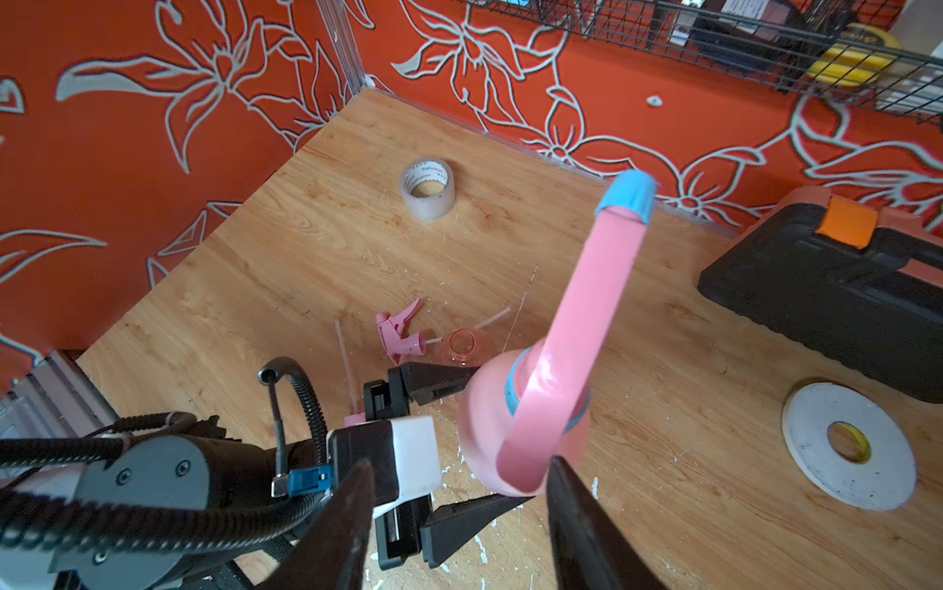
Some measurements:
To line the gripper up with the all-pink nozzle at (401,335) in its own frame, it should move 0.09 meters to the left and 0.18 meters down.
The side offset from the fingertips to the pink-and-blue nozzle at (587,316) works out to 0.04 meters to the right.
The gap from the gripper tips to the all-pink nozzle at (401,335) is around 0.39 meters.
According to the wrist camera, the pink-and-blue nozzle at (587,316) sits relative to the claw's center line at 0.04 meters up.
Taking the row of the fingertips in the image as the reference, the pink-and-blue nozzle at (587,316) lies above it.
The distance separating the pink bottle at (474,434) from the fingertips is 0.10 meters.
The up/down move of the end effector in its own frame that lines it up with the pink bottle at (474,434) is 0.07 meters down.
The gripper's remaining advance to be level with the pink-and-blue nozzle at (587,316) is 0.02 meters.
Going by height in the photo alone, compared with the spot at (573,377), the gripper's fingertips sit lower.
